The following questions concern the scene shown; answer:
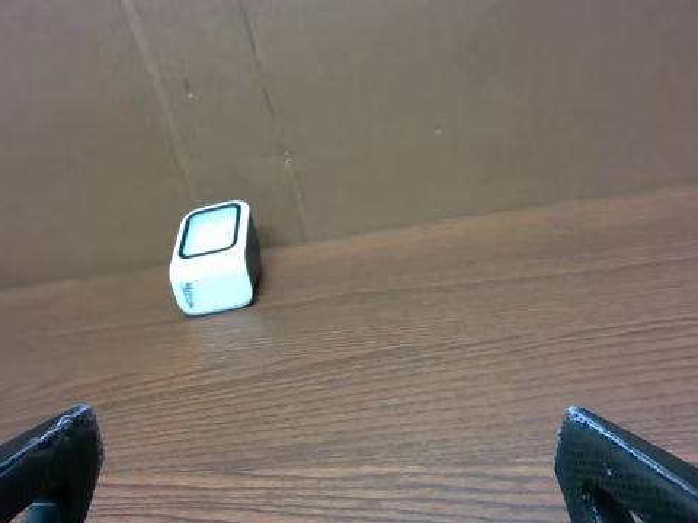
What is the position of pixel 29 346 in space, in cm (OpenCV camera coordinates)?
(-39.3, 10.5, 55.8)

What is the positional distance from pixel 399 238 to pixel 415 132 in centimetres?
13.4

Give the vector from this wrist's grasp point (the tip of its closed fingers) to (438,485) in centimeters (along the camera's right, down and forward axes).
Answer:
(5.9, 10.1, 19.2)

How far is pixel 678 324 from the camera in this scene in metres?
0.369

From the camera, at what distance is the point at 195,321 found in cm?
53.1

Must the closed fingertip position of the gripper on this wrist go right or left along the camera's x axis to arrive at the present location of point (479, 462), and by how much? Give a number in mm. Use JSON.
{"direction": "right", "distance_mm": 85}

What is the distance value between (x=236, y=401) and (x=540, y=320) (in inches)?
10.46

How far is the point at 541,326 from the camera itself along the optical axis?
1.315ft

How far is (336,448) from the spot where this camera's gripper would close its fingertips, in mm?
251

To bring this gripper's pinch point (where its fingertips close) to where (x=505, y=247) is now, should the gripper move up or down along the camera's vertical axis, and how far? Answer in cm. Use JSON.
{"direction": "up", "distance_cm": 5.0}

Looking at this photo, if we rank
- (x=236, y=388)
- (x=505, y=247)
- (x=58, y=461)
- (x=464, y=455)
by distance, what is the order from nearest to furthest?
1. (x=58, y=461)
2. (x=464, y=455)
3. (x=236, y=388)
4. (x=505, y=247)

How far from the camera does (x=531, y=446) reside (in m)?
0.299

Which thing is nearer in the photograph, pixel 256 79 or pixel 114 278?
pixel 256 79

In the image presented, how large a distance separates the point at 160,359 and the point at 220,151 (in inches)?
11.52

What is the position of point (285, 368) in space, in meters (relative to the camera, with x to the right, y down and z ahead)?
(-0.057, 0.095, 0.420)

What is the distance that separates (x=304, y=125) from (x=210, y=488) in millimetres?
434

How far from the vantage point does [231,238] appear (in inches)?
21.24

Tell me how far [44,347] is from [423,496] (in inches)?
19.41

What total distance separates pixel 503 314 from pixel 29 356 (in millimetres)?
529

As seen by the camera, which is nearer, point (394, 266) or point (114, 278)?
point (394, 266)

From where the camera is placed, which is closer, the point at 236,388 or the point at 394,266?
the point at 236,388

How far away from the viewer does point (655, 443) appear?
28.4cm

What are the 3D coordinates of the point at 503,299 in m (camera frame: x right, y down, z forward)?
(0.143, 0.035, 0.444)

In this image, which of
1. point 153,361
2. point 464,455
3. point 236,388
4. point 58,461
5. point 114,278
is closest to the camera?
point 58,461

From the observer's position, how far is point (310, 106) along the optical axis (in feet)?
1.927

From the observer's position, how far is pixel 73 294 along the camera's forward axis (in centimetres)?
68.1

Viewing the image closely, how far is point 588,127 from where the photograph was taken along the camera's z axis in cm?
56.3
